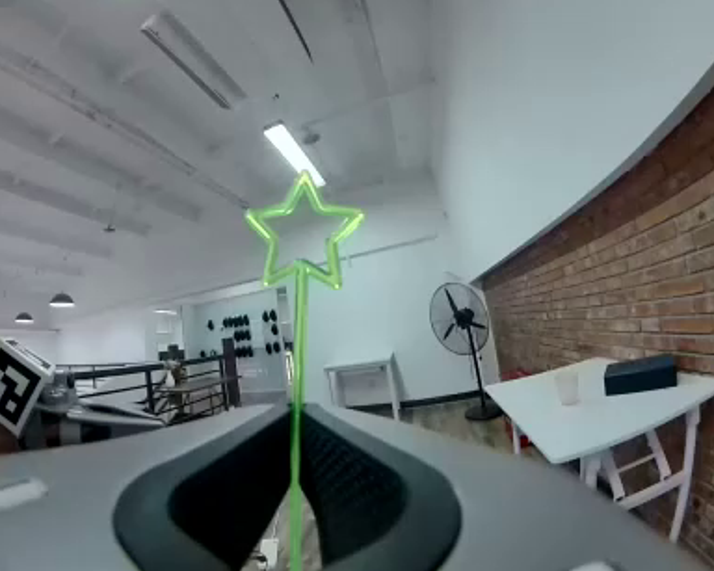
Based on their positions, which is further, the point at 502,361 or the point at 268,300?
the point at 268,300

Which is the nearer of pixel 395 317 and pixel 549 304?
pixel 549 304

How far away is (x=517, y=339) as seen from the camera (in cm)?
244.3

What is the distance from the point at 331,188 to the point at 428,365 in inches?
109.70

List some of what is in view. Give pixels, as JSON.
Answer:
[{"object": "cup", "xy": [566, 387]}, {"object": "thin green star stick", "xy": [296, 356]}]

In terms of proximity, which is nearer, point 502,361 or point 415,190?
point 502,361

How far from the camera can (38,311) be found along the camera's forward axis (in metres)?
3.613

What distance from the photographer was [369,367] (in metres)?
3.270

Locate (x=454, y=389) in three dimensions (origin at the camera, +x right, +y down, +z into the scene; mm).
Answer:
(1258, 1309, 3484)

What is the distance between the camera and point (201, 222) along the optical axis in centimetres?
446.1

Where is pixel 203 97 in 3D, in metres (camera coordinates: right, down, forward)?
(-1.367, -1.776, 2.031)

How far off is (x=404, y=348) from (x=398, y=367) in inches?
9.92

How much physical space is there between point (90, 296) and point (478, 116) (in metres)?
7.641

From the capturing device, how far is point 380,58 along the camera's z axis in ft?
6.306

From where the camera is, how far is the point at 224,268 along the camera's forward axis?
14.147 feet

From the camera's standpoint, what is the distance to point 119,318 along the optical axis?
181.03 inches

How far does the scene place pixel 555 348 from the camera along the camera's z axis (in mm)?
1709

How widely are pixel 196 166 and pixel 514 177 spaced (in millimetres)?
3475
